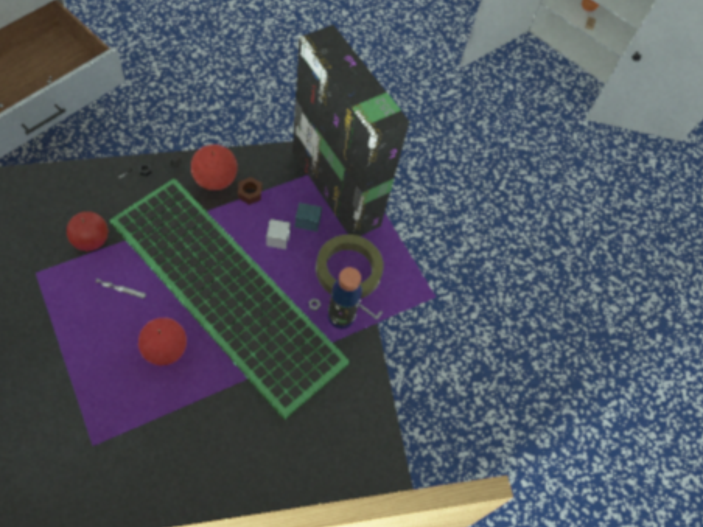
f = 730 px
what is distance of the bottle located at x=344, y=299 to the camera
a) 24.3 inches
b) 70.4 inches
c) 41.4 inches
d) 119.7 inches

c) 41.4 inches

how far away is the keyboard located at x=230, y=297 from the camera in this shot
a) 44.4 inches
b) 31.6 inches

a) 44.4 inches

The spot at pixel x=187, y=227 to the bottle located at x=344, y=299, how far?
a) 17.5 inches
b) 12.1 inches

b) 12.1 inches

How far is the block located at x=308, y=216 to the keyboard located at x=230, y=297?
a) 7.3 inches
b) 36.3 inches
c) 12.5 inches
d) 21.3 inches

a) 7.3 inches

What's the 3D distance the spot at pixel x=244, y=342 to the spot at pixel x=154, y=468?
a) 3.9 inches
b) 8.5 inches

b) 8.5 inches

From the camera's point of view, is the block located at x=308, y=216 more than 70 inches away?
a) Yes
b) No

b) No

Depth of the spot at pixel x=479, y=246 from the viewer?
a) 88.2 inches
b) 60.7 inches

a) 88.2 inches

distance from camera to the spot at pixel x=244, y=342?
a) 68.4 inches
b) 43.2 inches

b) 43.2 inches

